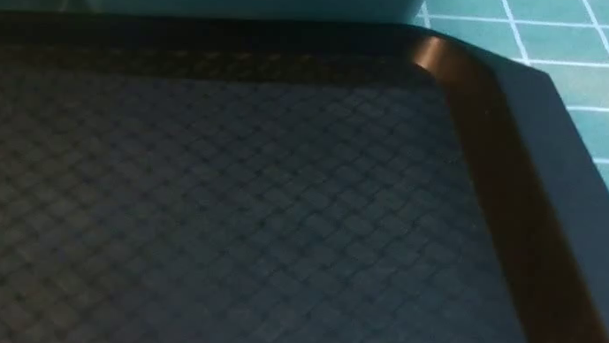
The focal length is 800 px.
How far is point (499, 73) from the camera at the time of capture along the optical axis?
351mm

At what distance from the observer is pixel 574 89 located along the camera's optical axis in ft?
1.245

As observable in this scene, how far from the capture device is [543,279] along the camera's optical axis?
0.266 meters

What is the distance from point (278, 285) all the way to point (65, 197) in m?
0.089

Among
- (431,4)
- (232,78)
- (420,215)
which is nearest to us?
(420,215)

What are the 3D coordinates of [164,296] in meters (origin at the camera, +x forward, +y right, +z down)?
(0.265, -0.046, 0.041)

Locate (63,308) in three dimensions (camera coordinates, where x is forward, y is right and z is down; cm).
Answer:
(25.9, -7.7, 4.4)

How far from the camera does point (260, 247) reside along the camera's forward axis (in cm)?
28.4

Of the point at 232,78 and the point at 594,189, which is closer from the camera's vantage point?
the point at 594,189

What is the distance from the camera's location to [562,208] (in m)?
0.273

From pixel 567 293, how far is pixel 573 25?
0.714 ft

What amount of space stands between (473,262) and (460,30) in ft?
0.568

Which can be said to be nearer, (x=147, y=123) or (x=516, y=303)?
(x=516, y=303)

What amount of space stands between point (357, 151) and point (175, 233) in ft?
0.282

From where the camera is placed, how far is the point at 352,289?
27.1 centimetres

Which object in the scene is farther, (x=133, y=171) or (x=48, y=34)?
(x=48, y=34)

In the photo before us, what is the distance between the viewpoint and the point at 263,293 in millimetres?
268

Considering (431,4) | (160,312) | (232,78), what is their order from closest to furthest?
(160,312) < (232,78) < (431,4)

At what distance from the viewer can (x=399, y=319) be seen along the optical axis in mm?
261

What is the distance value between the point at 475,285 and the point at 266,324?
74 millimetres

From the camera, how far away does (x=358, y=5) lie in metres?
0.390

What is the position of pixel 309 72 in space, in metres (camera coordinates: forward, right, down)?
(0.373, 0.003, -0.046)

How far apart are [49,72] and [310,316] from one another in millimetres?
176
